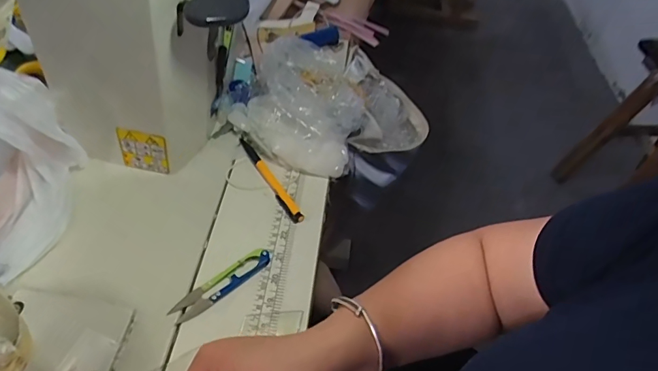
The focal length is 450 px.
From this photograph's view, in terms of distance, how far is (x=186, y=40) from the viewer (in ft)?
1.351

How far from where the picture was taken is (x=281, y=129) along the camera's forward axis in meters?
0.520

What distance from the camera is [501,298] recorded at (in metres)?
0.357

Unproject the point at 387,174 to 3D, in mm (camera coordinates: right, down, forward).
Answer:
(84, -15, 647)

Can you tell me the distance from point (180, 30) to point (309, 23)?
0.351 meters

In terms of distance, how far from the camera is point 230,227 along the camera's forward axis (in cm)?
52.1

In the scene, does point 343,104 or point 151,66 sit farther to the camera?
point 343,104

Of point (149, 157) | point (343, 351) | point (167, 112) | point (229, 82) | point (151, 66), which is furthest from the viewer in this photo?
point (229, 82)

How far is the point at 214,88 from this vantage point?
517 millimetres

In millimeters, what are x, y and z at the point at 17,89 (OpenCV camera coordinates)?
(-253, -77, 365)

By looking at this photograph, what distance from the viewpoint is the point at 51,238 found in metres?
0.421

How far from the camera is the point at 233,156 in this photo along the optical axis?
53.8 centimetres

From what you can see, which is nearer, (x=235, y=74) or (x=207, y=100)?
(x=207, y=100)

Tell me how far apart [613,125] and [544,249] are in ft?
3.964

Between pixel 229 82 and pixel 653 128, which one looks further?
pixel 653 128

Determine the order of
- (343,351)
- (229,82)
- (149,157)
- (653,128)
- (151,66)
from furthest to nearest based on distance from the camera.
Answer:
(653,128), (229,82), (149,157), (151,66), (343,351)

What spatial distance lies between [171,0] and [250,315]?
279mm

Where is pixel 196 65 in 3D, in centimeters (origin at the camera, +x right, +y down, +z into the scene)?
(-13.4, -12.2, 45.8)

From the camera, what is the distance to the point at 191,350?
38.9 centimetres

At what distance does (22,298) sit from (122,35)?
241 mm

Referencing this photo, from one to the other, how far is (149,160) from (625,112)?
4.283 ft

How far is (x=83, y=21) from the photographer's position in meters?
0.369

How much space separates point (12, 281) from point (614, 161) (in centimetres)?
161.8
